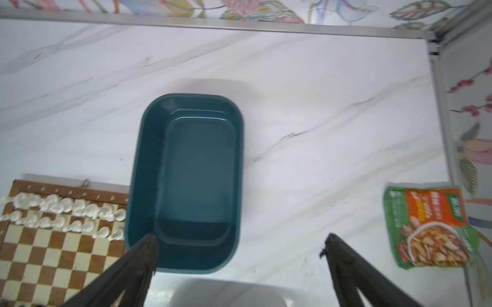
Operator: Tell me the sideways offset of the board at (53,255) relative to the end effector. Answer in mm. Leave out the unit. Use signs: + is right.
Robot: -305
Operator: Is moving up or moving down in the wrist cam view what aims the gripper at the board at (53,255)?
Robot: down
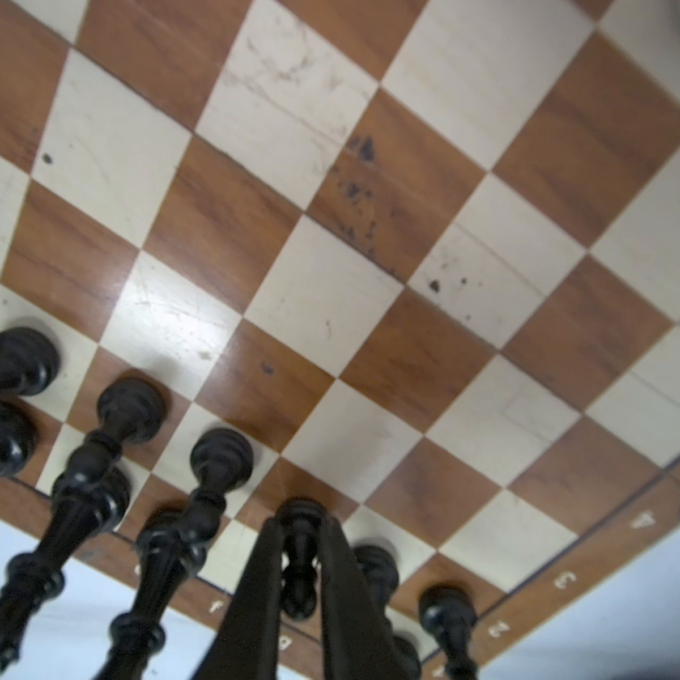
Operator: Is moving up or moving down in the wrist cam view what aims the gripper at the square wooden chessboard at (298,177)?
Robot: up
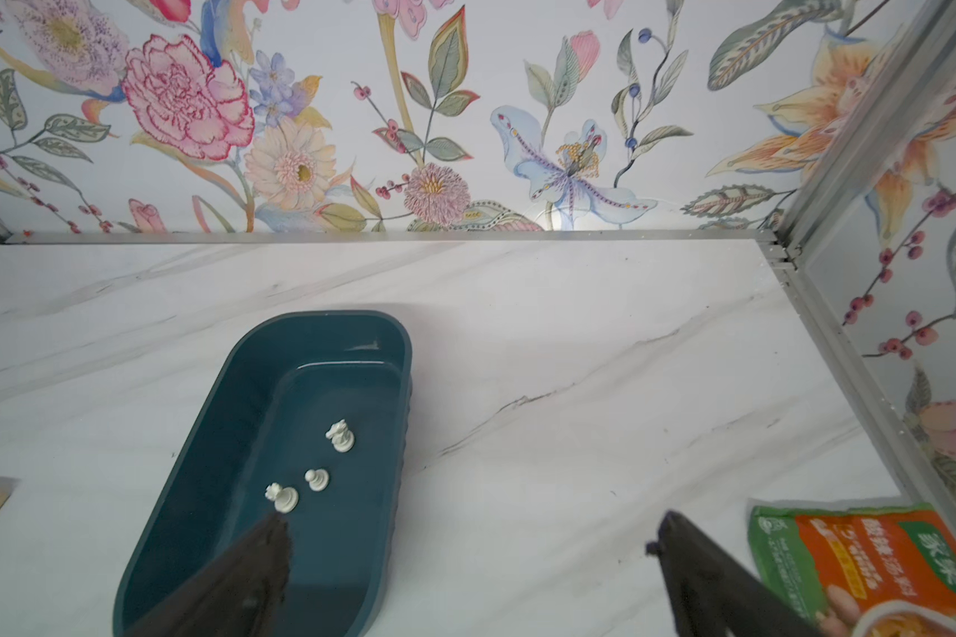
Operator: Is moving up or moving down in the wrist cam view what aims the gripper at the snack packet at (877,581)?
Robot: down
